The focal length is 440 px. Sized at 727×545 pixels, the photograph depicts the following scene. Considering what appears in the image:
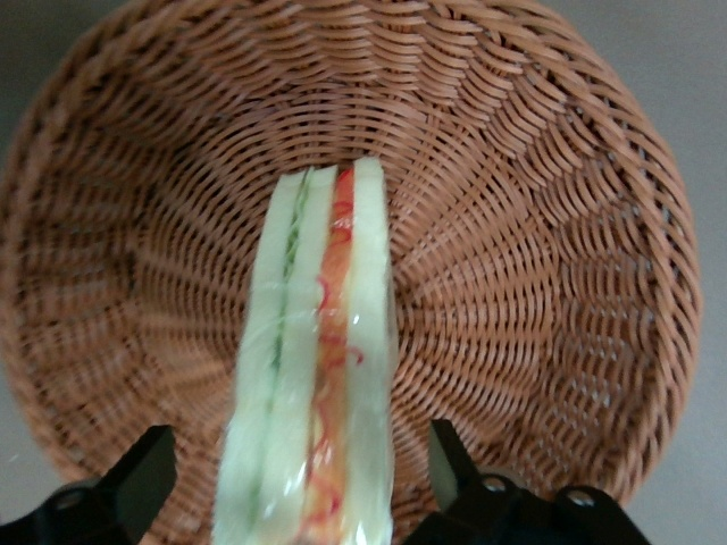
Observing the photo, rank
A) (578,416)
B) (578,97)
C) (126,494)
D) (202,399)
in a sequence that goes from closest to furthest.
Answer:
(126,494)
(578,97)
(578,416)
(202,399)

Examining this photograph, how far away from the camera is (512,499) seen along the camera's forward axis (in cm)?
10.2

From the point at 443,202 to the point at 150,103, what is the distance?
0.135 meters

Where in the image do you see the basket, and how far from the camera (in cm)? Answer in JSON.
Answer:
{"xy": [545, 227], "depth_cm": 20.5}

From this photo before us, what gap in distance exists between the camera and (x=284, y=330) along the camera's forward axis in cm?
14.0

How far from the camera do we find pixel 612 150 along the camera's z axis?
0.167 meters

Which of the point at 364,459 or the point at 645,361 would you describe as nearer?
the point at 364,459

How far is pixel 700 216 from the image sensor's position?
21.1 centimetres

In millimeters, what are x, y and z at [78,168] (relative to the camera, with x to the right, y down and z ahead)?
(-121, -46, 184)

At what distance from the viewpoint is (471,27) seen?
6.43 inches

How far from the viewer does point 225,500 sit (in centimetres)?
12.5

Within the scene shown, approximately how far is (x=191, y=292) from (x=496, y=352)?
0.159 meters

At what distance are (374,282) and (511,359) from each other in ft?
0.365

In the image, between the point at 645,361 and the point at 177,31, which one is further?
the point at 645,361

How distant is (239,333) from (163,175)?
85mm

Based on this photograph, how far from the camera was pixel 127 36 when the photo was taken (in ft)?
0.523

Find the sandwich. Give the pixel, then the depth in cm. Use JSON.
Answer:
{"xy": [319, 363], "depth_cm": 13.5}

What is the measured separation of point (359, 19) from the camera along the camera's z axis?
170mm

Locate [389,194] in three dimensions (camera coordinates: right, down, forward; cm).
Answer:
(1.1, -4.0, 21.1)
